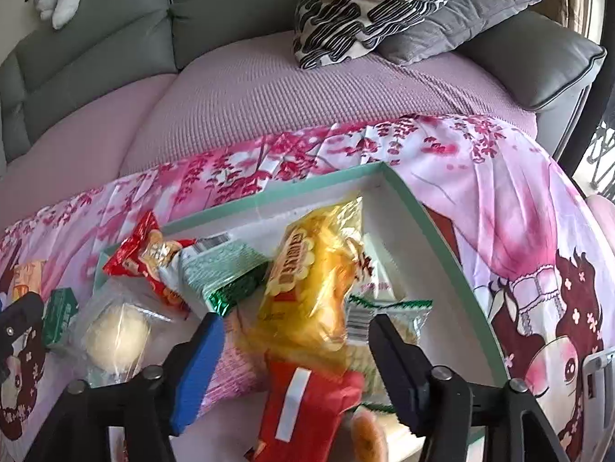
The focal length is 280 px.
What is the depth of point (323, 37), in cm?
37.2
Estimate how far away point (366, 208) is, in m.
0.242
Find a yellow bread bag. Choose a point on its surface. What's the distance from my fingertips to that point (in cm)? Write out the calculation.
Where the fingertips would meet: at (296, 320), depth ≈ 12.9 cm
Yellow bread bag: at (300, 324), depth ≈ 13.6 cm
Ahead = object depth - fingertip depth = 13.6 - 12.9 = 0.7 cm
Right of the fingertips ≈ 0.2 cm
Down from the fingertips ≈ 0.4 cm
Total distance = √(ahead² + right² + down²) = √(0.7² + 0.2² + 0.4²) = 0.8 cm
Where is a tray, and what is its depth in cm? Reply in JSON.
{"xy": [457, 336], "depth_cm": 16.2}
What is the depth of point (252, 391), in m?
0.153
